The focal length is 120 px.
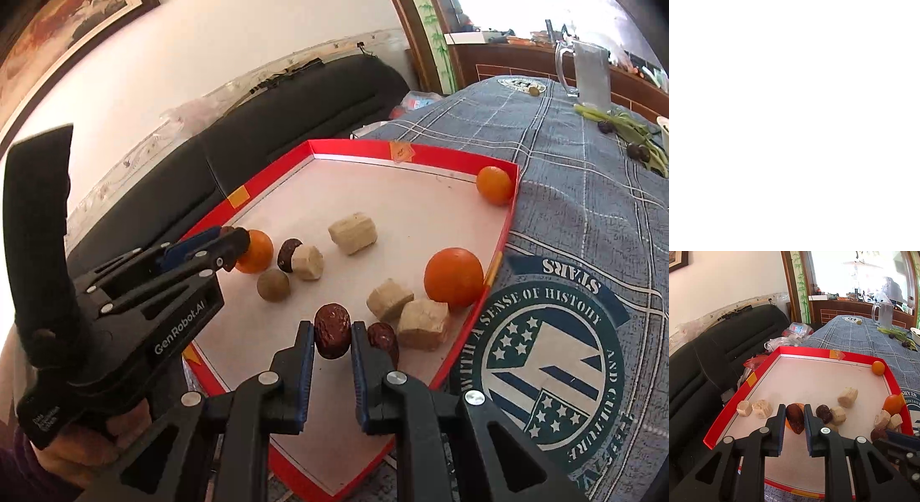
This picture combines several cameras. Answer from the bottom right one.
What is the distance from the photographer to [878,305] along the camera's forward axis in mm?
369

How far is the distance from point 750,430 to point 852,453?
132mm

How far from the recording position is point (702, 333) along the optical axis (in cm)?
63.0

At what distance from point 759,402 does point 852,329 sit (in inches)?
19.12

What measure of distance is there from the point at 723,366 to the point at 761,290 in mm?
1031

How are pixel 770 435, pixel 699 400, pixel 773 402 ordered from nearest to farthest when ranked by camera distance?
pixel 770 435, pixel 773 402, pixel 699 400

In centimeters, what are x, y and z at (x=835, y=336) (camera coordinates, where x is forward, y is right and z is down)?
(39.2, 14.6, -14.5)

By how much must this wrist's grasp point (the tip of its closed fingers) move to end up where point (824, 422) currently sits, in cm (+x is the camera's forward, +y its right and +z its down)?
(0.5, 3.8, 1.9)

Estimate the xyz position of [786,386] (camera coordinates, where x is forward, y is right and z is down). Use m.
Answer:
(0.210, -0.014, 0.018)

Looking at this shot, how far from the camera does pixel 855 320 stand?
1.771ft

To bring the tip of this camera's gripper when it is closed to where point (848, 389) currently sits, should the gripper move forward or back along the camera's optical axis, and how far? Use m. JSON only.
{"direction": "forward", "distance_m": 0.028}

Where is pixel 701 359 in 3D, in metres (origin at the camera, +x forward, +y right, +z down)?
(0.583, -0.596, -0.115)

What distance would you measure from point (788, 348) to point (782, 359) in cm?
3.2

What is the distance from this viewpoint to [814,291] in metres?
1.143

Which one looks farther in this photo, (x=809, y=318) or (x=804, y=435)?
(x=809, y=318)

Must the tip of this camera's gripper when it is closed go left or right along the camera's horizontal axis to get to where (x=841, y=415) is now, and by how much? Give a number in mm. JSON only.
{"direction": "right", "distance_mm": 58}

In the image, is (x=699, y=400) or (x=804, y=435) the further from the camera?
(x=699, y=400)

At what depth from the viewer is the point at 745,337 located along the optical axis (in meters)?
0.848

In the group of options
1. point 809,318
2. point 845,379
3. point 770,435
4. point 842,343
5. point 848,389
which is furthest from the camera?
point 809,318

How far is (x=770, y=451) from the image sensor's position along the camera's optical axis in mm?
64

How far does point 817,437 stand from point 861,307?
1.253 meters

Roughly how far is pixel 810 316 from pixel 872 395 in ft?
4.415

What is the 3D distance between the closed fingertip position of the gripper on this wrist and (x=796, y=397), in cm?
5.8

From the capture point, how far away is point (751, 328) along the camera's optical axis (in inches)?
35.06

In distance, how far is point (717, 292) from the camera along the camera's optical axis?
2.264 feet

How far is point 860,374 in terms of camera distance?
219 mm

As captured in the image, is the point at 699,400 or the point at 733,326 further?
the point at 733,326
